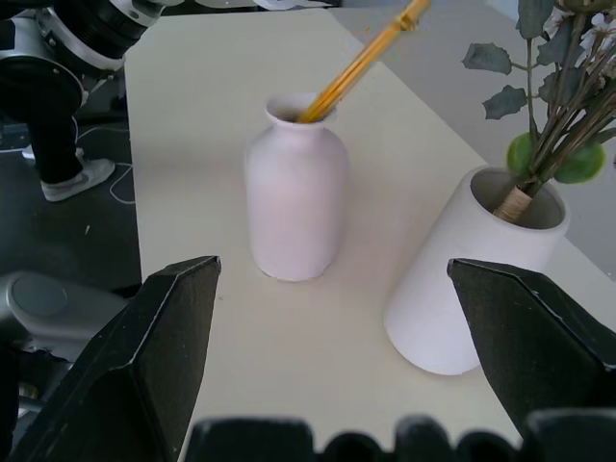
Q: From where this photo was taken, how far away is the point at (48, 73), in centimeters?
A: I'd say 28.6 cm.
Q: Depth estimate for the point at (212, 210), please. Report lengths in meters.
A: The depth is 0.365 m.
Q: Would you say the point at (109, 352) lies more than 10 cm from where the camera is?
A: no
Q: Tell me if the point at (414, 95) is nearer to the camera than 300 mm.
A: no
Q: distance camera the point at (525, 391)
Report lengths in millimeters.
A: That's 73 mm.
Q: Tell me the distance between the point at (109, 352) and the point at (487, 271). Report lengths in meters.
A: It's about 0.077 m.
